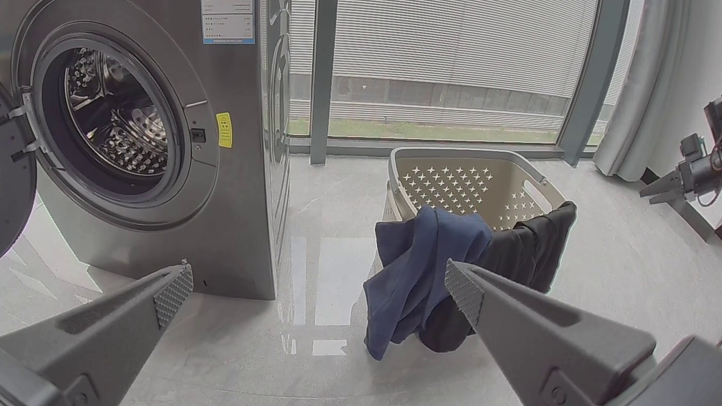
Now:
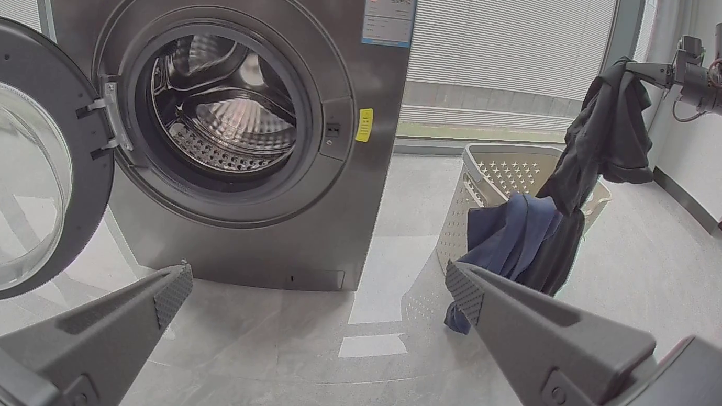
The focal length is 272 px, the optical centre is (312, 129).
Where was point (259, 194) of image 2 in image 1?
[151, 197]
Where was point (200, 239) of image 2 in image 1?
[118, 239]
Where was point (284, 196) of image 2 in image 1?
[173, 200]
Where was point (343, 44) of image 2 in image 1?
[187, 47]
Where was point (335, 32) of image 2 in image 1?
[179, 35]
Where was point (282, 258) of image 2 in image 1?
[191, 262]
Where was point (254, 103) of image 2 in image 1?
hidden
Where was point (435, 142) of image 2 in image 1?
[398, 144]
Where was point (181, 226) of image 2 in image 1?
[100, 225]
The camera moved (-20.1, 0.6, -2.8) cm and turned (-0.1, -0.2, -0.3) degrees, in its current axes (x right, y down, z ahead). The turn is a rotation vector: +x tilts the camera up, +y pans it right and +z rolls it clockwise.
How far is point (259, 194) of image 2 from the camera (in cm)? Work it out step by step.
In image 1: (151, 197)
Lens distortion: too large to triangulate
Estimated depth ≈ 48.3 cm
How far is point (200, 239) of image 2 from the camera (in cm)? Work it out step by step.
In image 1: (118, 239)
Lens distortion: too large to triangulate
Estimated depth ≈ 54.7 cm
